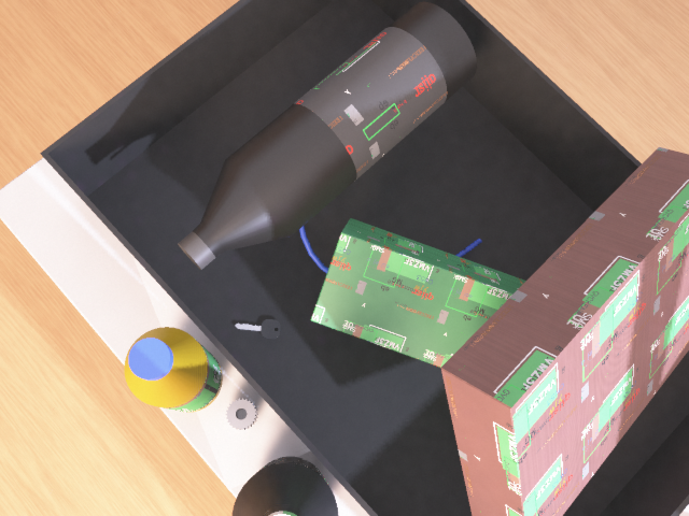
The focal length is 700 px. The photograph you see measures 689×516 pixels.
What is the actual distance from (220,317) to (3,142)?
914 millimetres

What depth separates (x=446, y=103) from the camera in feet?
2.59

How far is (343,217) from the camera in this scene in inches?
29.49

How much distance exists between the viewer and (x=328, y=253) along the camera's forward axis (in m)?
0.74

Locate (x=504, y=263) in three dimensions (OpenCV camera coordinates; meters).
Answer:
(0.170, 0.006, 0.747)

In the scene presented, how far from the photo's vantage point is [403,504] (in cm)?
68.1

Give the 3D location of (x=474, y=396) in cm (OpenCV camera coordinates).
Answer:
(8.5, 9.0, 46.0)

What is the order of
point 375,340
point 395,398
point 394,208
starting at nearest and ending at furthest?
point 375,340 → point 395,398 → point 394,208

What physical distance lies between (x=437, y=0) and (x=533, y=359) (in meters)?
0.42

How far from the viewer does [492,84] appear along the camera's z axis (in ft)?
2.45

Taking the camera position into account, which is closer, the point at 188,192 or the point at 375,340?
the point at 375,340

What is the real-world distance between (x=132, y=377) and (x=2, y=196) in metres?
0.31

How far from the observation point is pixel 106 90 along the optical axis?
1429 millimetres

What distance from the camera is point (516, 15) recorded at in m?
1.53

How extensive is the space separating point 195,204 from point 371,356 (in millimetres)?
244

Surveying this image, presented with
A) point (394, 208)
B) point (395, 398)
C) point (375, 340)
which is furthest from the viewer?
point (394, 208)

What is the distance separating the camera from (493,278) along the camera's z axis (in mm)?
619

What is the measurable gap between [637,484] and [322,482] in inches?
13.84

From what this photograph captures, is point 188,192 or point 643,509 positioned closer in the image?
point 643,509

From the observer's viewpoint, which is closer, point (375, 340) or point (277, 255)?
point (375, 340)

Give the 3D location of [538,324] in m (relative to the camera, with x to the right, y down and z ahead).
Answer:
(0.133, 0.045, 0.481)

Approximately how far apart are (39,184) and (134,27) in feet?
2.76

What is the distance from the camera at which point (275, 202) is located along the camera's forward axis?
57.8 cm
